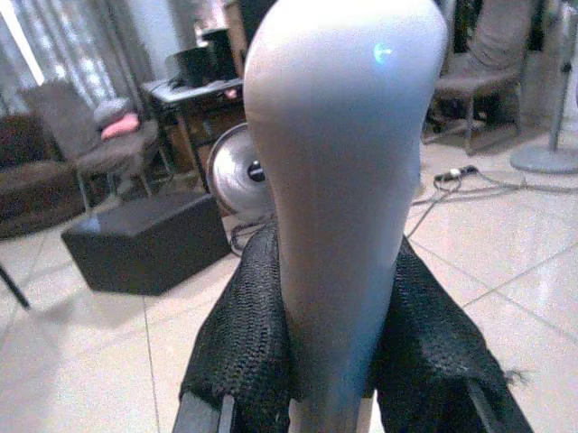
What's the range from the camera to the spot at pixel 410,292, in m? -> 0.065
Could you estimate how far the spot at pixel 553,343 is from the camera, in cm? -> 93.5
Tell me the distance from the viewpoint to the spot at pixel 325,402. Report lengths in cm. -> 7.0
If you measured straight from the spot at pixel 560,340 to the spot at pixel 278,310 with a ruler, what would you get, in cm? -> 115.4
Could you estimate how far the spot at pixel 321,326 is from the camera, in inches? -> 2.3
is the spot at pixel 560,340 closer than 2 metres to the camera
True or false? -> True.
